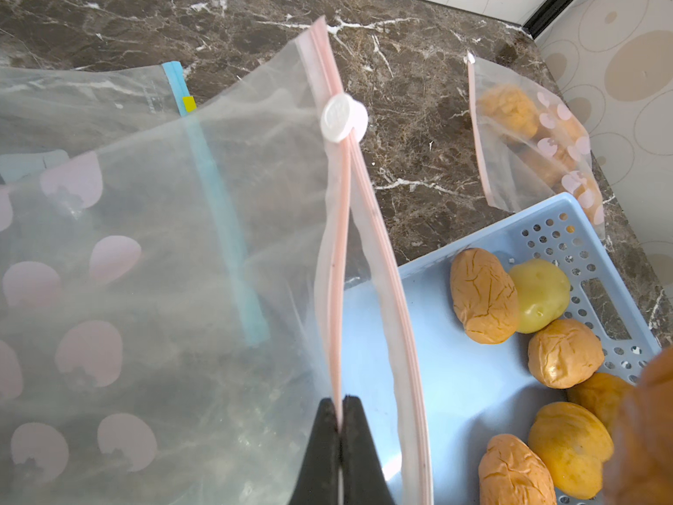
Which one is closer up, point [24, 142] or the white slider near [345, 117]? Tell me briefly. The white slider near [345, 117], by the look of it.
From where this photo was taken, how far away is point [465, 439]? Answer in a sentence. Point [465, 439] sits about 0.278 m away.
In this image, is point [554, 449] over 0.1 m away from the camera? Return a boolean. true
